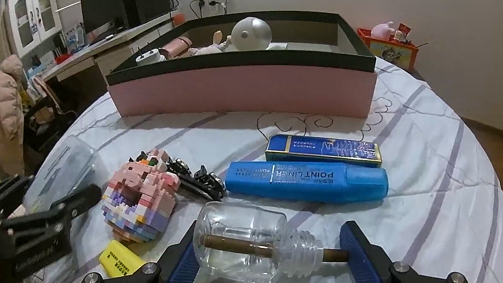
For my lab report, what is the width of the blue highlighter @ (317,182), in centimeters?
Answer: roughly 2.4 centimeters
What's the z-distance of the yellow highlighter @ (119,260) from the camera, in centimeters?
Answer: roughly 9.4 centimeters
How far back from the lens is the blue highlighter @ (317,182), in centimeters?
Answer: roughly 12.5 centimeters
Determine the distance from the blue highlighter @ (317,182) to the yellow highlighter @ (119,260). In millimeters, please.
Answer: roughly 127 millimeters
